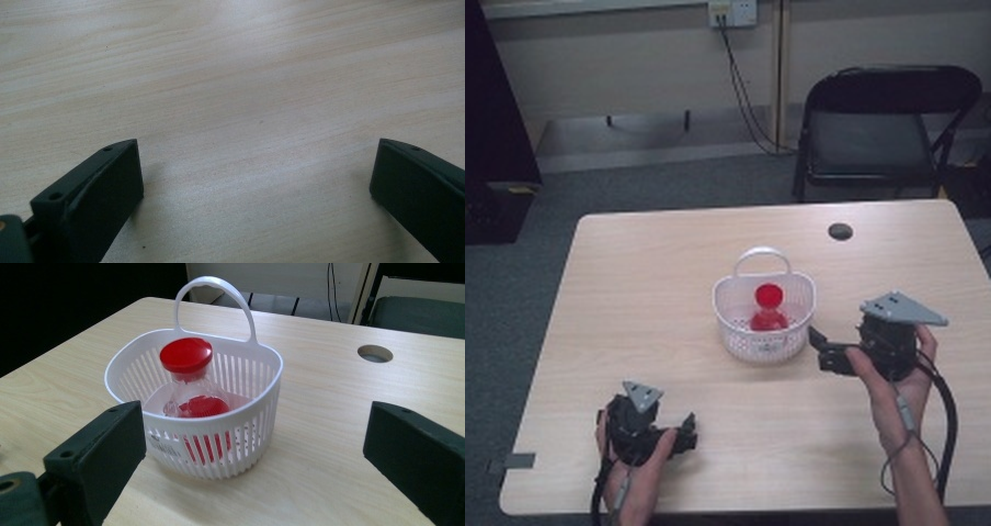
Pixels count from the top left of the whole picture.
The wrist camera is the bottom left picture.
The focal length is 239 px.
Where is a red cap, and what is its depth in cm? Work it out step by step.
Pixel: (187, 355)
Edge pixels: (159, 356), (211, 356)
Apparent size = 211 - 159 = 52 px
Physical size: about 4.2 cm
Depth = focal length * physical size / apparent size = 239 * 4.2 / 52 = 19.3 cm
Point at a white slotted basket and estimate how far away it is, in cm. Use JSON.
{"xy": [258, 380], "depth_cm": 25.0}
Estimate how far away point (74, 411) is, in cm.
32.8
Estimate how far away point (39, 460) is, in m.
0.272
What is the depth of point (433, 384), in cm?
31.1
